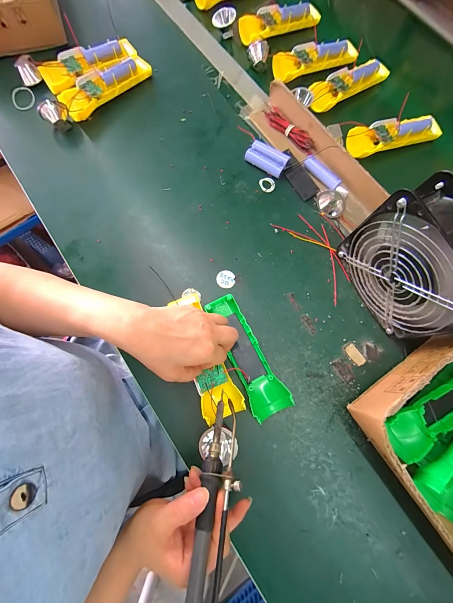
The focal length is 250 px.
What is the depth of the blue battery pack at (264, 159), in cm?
40.2
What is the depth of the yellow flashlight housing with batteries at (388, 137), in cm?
42.3
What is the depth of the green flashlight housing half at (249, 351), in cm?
32.9
